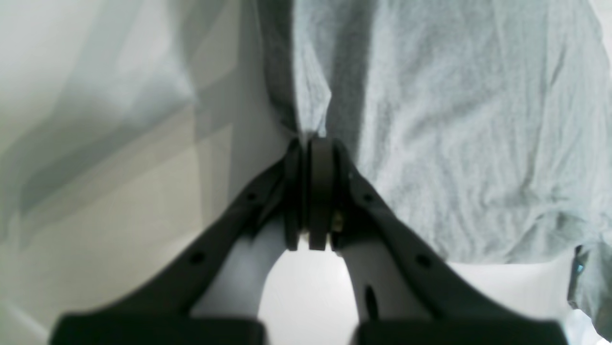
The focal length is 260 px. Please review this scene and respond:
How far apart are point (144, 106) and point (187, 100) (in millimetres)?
15

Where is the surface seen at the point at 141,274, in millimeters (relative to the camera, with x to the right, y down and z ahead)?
(-64, 37, 97)

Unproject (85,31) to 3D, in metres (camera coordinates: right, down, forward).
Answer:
(-0.077, -0.049, 0.087)

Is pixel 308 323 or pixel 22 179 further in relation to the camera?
pixel 308 323

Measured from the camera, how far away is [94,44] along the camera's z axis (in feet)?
0.291

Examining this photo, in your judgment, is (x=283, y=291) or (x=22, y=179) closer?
(x=22, y=179)

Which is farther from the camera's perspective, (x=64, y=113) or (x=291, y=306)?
(x=291, y=306)

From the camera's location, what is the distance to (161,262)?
0.326ft

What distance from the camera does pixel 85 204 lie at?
89 mm

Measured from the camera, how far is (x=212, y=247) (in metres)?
0.064

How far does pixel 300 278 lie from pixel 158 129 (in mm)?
87

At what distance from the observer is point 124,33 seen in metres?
0.092

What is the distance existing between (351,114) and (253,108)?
55 millimetres

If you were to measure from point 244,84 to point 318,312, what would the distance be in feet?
0.362

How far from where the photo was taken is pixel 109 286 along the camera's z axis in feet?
0.302

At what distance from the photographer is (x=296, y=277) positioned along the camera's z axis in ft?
0.390

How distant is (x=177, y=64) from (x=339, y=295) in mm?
126

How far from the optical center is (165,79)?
10.0 cm

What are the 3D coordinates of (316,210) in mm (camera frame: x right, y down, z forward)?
(2, 13, 95)

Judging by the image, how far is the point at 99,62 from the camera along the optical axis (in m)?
0.090
